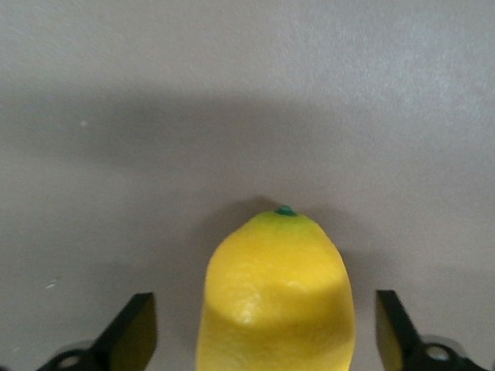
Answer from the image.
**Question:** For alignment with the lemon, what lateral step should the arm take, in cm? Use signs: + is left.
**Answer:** -0.5

